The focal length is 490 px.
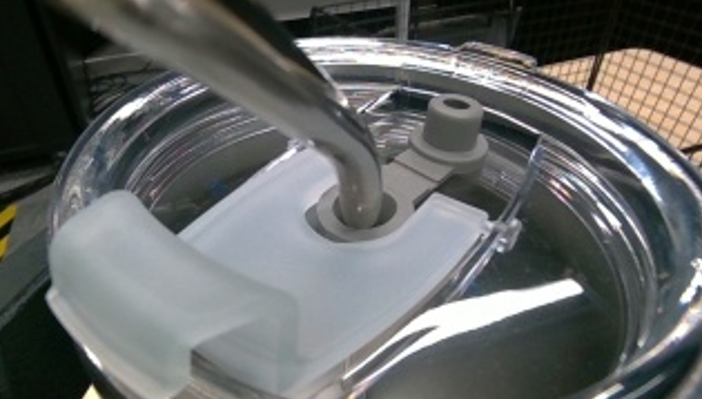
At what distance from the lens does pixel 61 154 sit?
162.5 cm

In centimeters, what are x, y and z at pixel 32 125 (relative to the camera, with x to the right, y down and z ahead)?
(-107.1, -24.7, 153.3)

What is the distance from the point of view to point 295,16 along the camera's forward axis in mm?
2062

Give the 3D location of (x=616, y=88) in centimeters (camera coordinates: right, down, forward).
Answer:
(33.8, -14.3, 64.9)

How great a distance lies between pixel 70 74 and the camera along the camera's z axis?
1.514 metres

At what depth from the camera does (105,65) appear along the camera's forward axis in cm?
221.1

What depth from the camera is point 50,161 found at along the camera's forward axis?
162.2cm

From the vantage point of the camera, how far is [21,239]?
4.441 ft

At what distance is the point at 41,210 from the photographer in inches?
57.68

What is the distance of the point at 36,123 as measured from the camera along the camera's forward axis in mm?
1535

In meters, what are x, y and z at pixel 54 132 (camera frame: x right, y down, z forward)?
(-1.020, -0.230, 1.577)

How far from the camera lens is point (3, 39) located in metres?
1.365
